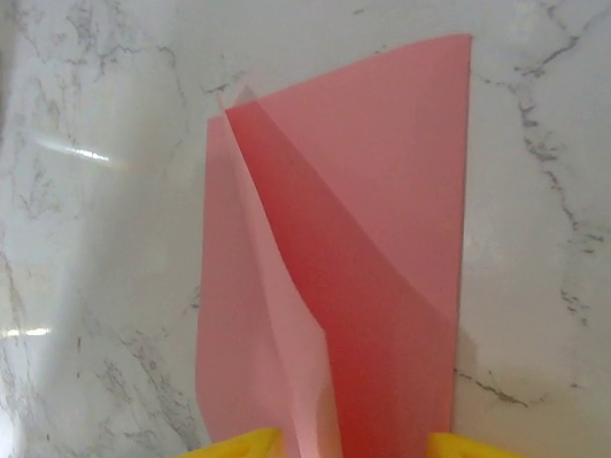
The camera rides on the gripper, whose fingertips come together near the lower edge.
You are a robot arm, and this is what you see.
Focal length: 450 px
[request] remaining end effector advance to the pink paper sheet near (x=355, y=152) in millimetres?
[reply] 46mm
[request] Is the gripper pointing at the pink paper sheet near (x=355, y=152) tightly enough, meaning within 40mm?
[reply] no
